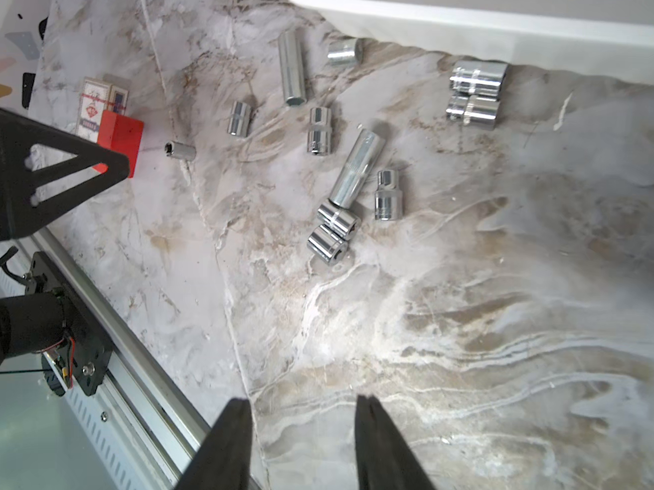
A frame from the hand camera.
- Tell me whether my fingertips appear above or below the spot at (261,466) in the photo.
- Above
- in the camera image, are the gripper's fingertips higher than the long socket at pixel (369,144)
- No
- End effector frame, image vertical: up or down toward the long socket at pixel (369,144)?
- Up
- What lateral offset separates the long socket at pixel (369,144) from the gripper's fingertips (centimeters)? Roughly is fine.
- Right by 4 cm
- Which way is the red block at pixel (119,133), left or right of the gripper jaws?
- Left
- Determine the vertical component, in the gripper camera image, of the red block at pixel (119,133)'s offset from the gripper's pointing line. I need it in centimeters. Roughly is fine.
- Up by 1 cm
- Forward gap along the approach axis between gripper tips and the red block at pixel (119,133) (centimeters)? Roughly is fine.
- Approximately 28 cm
